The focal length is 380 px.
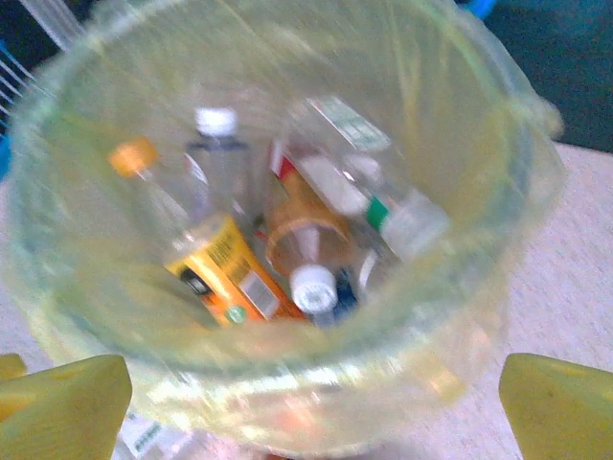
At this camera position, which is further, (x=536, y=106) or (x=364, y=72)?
(x=364, y=72)

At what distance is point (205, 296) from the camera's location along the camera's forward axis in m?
0.273

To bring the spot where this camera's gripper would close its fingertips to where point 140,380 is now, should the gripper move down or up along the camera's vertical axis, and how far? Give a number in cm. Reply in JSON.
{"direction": "down", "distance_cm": 2.1}

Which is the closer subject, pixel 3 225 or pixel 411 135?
pixel 3 225

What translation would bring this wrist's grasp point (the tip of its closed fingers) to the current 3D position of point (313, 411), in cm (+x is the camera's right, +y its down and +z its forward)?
(0.1, 3.5, 5.3)

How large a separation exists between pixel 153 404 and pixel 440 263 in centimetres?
12.0

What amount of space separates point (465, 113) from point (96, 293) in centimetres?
21.1

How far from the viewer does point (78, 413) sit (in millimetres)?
74

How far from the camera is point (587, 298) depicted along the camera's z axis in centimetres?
39.4

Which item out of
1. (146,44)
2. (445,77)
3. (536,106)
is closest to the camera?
(536,106)

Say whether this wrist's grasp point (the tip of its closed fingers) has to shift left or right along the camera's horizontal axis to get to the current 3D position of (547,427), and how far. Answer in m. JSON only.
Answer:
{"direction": "right", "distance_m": 0.048}

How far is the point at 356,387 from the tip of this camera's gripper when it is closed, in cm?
4.9

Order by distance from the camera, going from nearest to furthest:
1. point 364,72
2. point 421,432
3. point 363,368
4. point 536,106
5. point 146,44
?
1. point 363,368
2. point 536,106
3. point 146,44
4. point 364,72
5. point 421,432

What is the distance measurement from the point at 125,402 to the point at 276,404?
61mm

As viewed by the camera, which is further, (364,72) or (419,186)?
(364,72)

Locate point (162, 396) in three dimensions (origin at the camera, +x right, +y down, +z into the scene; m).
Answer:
(-0.053, 0.059, 0.135)

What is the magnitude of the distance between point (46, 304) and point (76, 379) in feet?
0.352

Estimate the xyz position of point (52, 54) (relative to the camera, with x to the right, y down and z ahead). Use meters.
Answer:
(-0.456, -0.320, 0.661)

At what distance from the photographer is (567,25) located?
1.182ft

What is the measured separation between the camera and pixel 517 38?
38.8cm

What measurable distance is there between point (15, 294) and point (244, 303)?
14.2 cm

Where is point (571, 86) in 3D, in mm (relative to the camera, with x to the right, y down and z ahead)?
(292, -163, 411)

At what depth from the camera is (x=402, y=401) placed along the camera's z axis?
18.6 cm

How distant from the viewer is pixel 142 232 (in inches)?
10.49

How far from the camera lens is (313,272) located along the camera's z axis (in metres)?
0.263

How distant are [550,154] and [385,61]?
0.140 m

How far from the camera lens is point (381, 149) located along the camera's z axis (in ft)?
0.856
